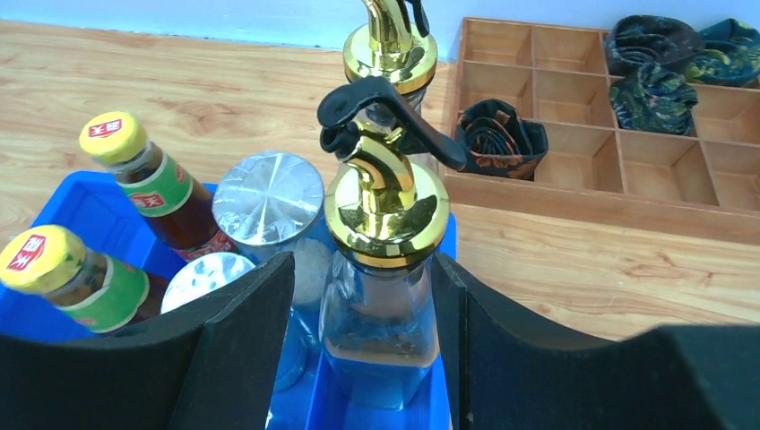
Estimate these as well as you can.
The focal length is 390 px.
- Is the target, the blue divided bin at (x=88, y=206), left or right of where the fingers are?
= left
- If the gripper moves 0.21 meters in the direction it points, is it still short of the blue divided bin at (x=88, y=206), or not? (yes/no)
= no
